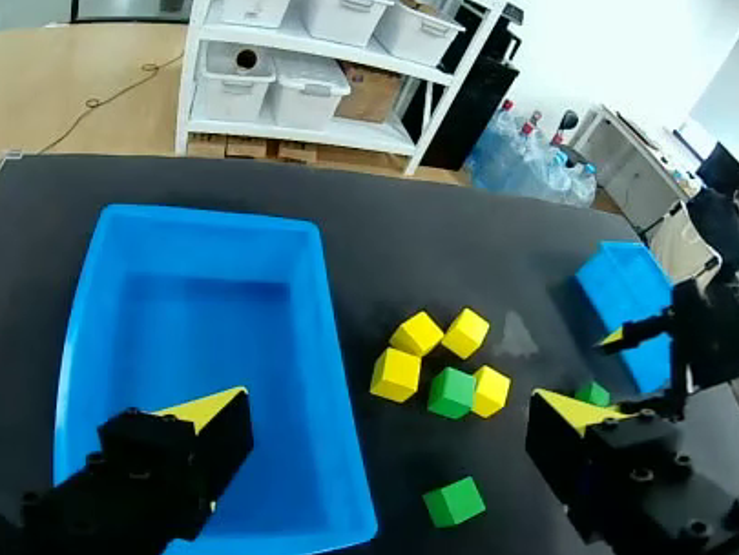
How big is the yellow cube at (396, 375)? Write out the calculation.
Real size ≈ 3.7 cm
Endpoints: (374, 368), (419, 383)
Size in pixels = √((419 − 374)² + (383 − 368)²) = 47 px
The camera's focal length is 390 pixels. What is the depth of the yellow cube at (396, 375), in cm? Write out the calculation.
Distance = focal length × real size / size in pixels = 390 × 3.7 / 47 = 30.7 cm
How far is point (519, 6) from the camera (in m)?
1.698
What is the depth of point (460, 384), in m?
0.302
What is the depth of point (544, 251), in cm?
55.6
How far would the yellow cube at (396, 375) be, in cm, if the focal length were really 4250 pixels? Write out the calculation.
Distance = focal length × real size / size in pixels = 4250 × 3.7 / 47 = 334.6 cm
